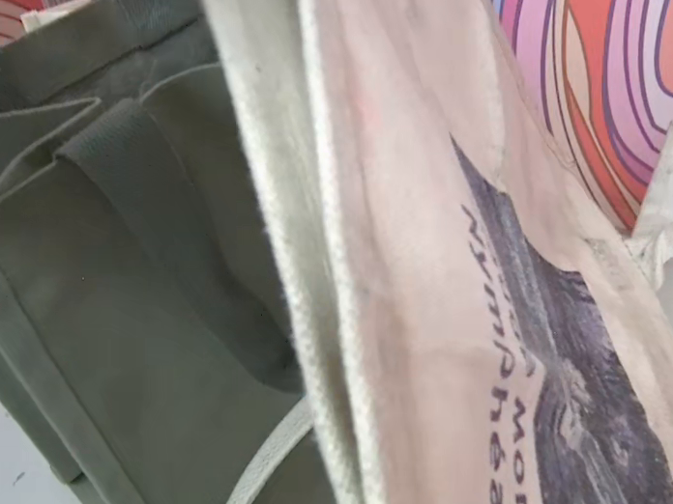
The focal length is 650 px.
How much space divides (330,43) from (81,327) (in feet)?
0.71

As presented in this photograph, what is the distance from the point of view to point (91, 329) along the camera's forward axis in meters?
0.29

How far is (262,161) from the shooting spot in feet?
0.32

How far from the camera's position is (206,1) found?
0.340 feet

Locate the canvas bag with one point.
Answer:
[477, 352]

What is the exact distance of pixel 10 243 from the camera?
0.862 feet

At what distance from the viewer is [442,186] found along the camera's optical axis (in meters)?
0.13

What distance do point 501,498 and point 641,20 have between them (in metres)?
0.61

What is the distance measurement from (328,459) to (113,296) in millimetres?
225

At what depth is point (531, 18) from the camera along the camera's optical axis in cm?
66.0

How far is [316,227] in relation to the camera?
98 millimetres

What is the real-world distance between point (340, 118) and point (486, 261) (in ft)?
0.16

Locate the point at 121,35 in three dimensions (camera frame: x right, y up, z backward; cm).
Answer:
(-11.8, 11.1, -40.4)

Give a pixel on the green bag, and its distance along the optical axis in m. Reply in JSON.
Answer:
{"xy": [87, 271], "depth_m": 0.283}

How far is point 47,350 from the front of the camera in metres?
0.28

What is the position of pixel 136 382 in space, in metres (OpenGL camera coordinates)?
(-0.092, -0.060, -0.317)
